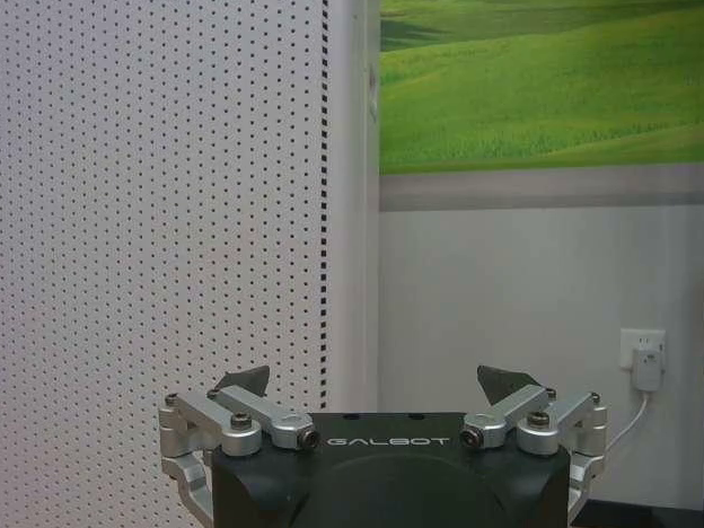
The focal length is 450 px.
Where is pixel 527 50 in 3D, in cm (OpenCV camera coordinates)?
(37.6, -45.9, 95.5)

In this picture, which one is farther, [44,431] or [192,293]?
[44,431]

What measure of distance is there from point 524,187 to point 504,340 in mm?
336

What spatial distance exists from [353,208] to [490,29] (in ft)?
2.21

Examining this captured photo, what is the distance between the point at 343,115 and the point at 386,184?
0.50m

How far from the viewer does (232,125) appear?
1.759 ft

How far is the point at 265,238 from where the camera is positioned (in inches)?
20.84

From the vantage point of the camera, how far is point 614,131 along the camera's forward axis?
0.92 metres

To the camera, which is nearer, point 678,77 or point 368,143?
point 368,143

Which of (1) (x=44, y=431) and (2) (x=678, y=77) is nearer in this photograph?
(1) (x=44, y=431)

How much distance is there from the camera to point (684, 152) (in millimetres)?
895

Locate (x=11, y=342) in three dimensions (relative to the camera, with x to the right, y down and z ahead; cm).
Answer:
(-47.5, 11.0, 61.0)

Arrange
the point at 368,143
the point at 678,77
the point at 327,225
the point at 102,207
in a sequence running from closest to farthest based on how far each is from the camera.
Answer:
the point at 327,225 < the point at 102,207 < the point at 368,143 < the point at 678,77

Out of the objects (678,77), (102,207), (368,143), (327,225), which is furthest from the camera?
(678,77)

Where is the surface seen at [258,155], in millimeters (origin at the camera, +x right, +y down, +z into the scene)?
(-111, -129, 530)

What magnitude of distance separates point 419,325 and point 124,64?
0.75 m

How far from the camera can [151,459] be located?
566 millimetres

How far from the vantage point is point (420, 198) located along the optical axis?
101.0cm

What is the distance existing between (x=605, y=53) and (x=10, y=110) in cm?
106.7

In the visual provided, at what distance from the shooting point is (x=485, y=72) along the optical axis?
0.97m

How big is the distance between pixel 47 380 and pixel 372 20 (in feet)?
2.33

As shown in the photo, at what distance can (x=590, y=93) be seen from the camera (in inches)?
36.60

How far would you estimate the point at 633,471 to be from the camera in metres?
0.92
